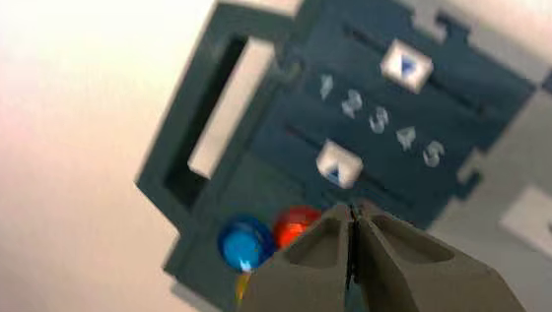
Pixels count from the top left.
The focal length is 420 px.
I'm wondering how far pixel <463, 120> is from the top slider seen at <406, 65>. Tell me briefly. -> Looks like 3.8 centimeters.
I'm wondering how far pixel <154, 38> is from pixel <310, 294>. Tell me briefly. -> Looks like 28.7 centimeters.
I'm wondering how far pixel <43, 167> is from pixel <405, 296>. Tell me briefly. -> Looks like 38.6 centimeters.
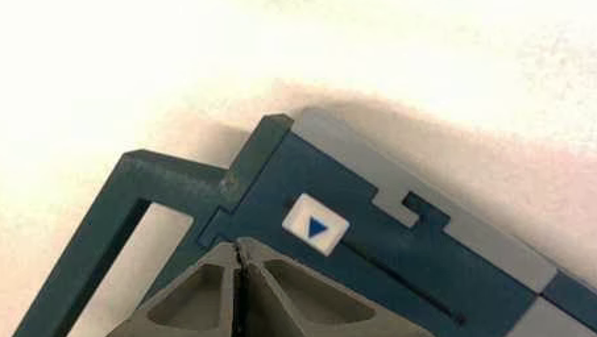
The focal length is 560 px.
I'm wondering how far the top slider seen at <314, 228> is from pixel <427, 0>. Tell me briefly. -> Looks like 14.1 centimeters.
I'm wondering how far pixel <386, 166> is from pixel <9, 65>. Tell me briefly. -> Looks like 22.5 centimeters.
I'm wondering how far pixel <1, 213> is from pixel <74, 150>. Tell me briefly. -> Looks like 6.1 centimeters.
